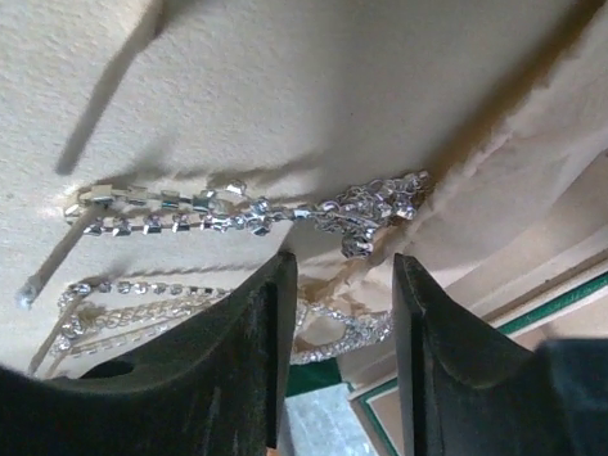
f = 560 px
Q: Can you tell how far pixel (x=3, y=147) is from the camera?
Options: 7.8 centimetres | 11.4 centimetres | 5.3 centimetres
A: 7.8 centimetres
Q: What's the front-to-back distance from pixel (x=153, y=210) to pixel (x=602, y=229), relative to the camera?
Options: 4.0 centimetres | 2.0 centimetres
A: 4.0 centimetres
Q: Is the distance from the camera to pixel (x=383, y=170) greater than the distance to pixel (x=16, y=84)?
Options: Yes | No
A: Yes
